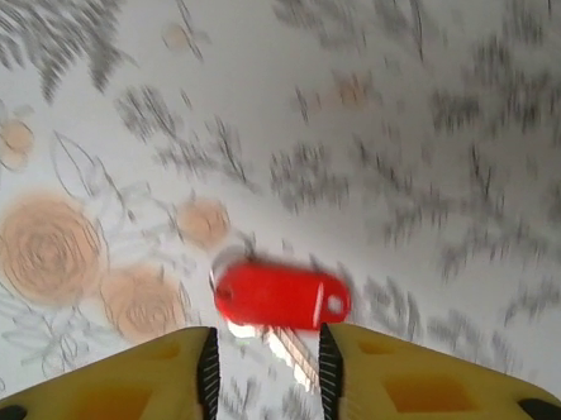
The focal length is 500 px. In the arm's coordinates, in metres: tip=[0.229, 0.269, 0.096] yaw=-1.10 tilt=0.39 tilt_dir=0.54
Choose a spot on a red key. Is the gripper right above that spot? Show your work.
Red key: pixel (272, 295)
Where the gripper would land: (273, 248)
Error right in the picture ≈ -0.001 m
Error up in the picture ≈ -0.017 m
Picture right, in the arm's axes = (cos(yaw), sin(yaw)) = (cos(-1.10), sin(-1.10)) = (0.454, -0.891)
Picture up, in the arm's axes = (-sin(yaw), cos(yaw)) = (0.891, 0.454)
Move = error right × picture right + error up × picture up = -0.001 × (0.454, -0.891) + (-0.017) × (0.891, 0.454) = (-0.016, -0.007) m
Target = tip + move = (0.229, 0.269) + (-0.016, -0.007) = (0.213, 0.262) m
Distance to move = √((-0.016)² + (-0.007)²) = 0.017 m
Lined up (within 0.02 m)? 0.017 < 0.02, so yes
